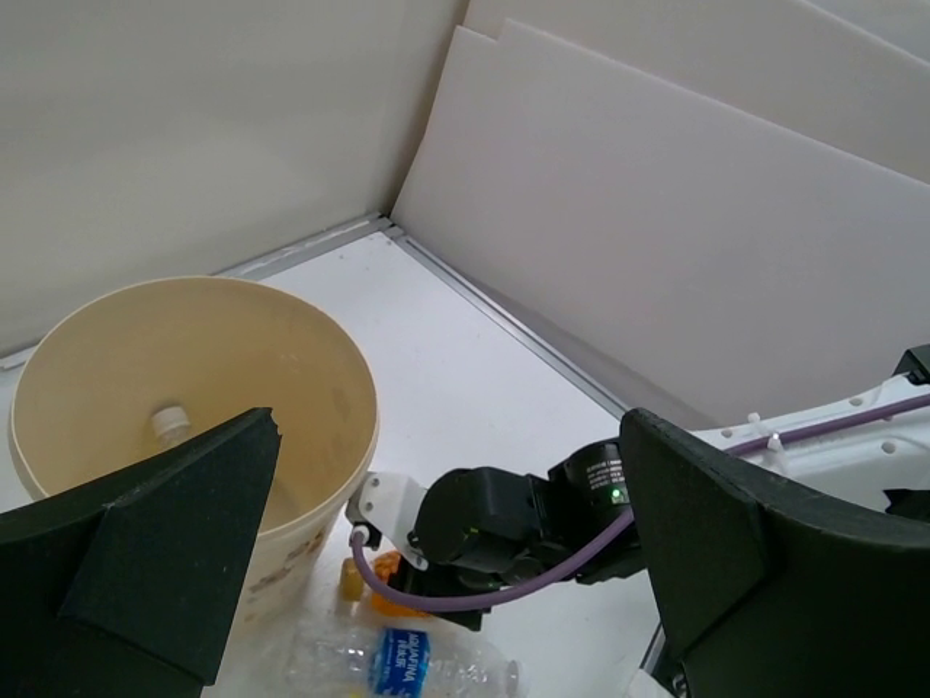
gripper to the blue label: go left or go right?
Answer: Hmm, left.
How much further along its pointing direction must the tool tip go to reach the level of the blue label in cm?
Answer: The blue label: 2.2 centimetres.
